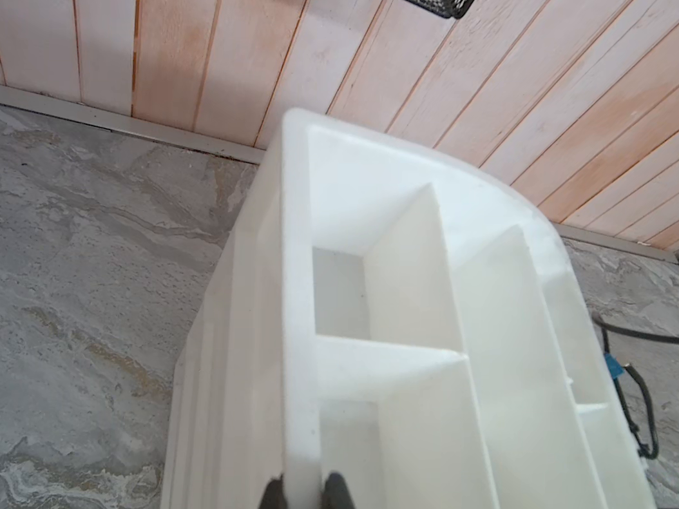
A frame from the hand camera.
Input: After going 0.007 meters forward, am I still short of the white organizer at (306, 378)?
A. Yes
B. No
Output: A
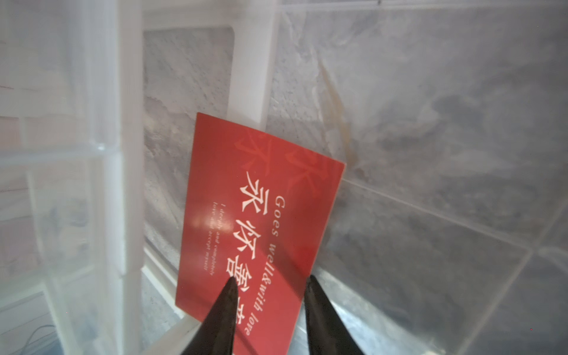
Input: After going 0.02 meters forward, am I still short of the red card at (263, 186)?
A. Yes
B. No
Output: A
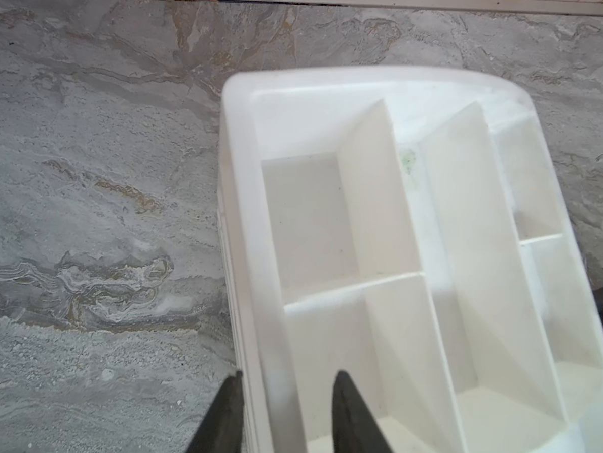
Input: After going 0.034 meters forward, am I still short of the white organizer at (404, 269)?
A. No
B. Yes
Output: B
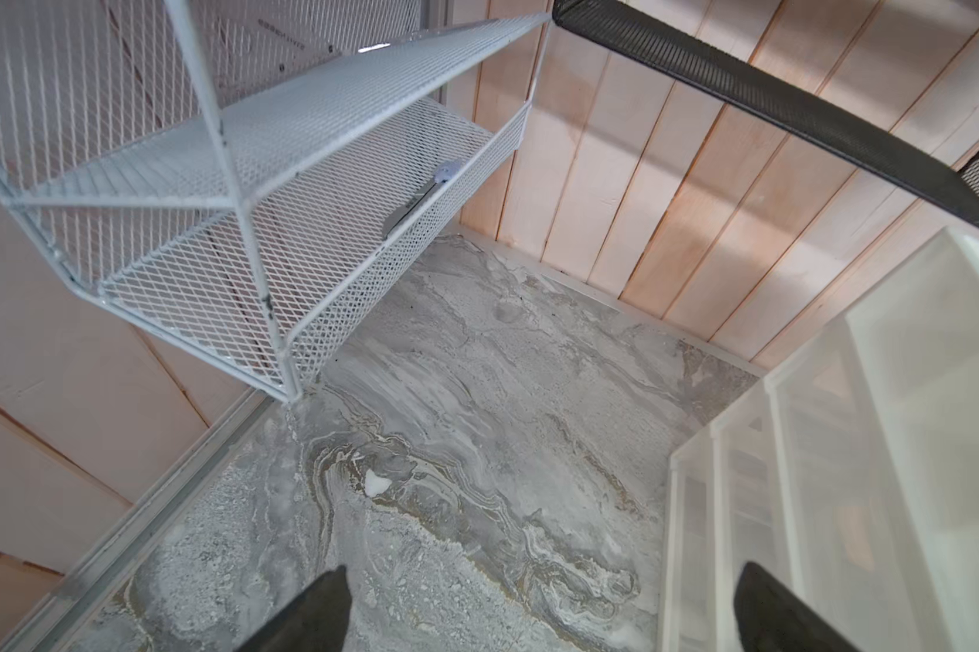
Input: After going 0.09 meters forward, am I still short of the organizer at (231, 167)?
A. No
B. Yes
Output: A
